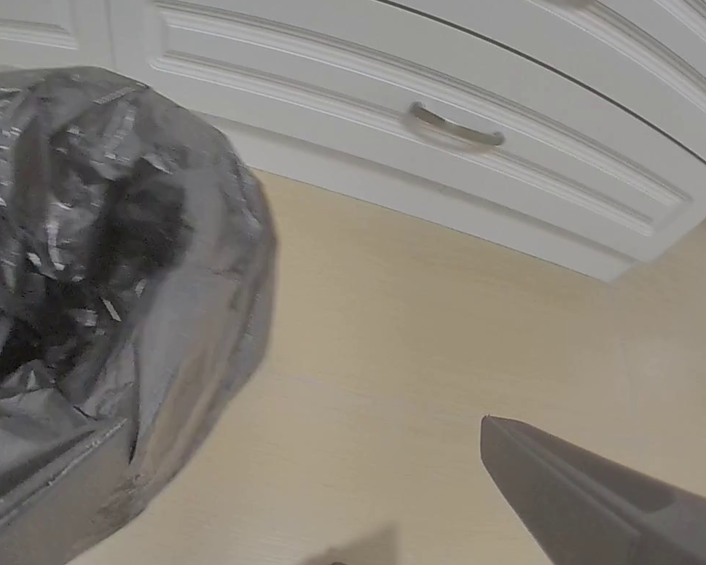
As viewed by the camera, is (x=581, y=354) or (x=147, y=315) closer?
(x=147, y=315)

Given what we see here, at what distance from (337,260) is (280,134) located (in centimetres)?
16.7

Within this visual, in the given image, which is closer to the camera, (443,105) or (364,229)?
(443,105)

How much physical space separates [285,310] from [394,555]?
0.868 feet

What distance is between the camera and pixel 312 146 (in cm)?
43.6

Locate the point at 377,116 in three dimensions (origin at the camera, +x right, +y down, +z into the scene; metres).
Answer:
(0.030, -0.178, 0.386)

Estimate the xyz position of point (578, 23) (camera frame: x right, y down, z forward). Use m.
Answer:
(0.209, -0.220, 0.268)

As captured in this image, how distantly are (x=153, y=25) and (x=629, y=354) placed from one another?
0.789 metres

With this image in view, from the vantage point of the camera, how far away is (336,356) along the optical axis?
1.294 feet

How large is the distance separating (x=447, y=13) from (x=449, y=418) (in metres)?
0.396

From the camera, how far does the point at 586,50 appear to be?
0.940 ft

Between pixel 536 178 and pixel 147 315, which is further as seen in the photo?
pixel 536 178

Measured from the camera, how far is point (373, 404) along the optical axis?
0.381 m

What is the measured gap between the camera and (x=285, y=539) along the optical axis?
11.59 inches

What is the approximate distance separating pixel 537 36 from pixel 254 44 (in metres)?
0.271

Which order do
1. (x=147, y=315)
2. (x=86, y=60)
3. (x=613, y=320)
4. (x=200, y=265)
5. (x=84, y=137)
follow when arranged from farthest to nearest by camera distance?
1. (x=613, y=320)
2. (x=86, y=60)
3. (x=84, y=137)
4. (x=200, y=265)
5. (x=147, y=315)

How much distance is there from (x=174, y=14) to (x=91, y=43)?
0.126 metres

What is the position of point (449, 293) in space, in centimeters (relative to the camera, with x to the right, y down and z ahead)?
(12.4, 1.5, 48.2)

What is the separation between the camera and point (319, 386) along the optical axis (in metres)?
0.373

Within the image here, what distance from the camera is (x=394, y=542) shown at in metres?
0.319

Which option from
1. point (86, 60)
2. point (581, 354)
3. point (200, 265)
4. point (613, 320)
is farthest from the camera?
point (613, 320)

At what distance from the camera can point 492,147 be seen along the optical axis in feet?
1.309

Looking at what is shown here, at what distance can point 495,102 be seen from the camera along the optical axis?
13.89 inches
